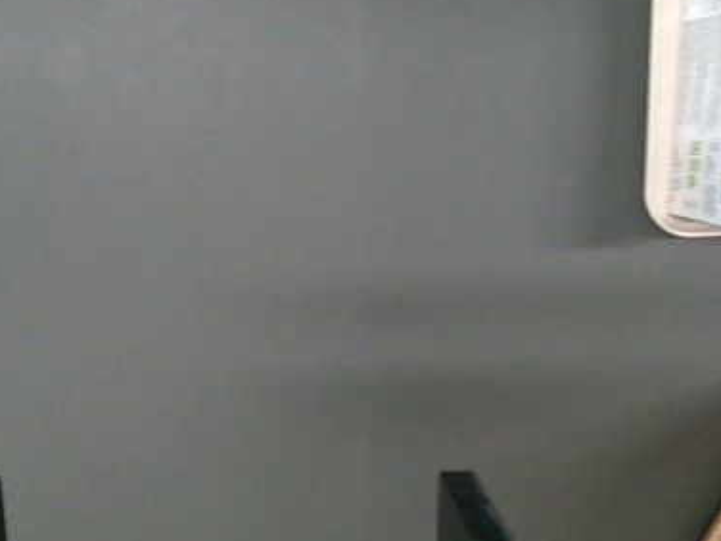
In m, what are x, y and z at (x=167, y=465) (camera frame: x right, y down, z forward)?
(-0.154, 0.155, 0.584)

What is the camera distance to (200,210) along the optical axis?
0.545 m

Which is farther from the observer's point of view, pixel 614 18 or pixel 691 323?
pixel 691 323

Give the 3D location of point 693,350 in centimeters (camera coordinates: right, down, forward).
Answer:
(25.5, 6.1, 61.2)

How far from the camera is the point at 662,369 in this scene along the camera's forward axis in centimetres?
61.2

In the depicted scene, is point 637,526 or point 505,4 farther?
point 637,526

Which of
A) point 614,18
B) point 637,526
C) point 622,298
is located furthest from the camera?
point 637,526

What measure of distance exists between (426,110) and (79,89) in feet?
0.834

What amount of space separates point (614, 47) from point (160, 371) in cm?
41.5

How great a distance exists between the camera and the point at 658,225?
0.588 meters

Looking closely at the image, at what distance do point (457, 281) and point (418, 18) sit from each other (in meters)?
0.196

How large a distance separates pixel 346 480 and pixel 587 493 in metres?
0.195

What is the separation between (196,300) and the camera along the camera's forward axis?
559 mm

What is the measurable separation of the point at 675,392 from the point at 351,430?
10.05 inches

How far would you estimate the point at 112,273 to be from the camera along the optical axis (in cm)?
54.8

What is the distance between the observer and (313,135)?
1.784 ft

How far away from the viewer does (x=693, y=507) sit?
25.21 inches

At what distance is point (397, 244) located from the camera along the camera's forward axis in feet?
1.863

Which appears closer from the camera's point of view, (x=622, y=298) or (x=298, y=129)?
(x=298, y=129)

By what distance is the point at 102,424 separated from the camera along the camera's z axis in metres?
0.571

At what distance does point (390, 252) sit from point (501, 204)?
90mm

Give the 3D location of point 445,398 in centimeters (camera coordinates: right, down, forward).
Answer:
(6.5, 9.9, 59.7)

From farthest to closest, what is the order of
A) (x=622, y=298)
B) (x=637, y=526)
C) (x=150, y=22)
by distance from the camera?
(x=637, y=526) → (x=622, y=298) → (x=150, y=22)
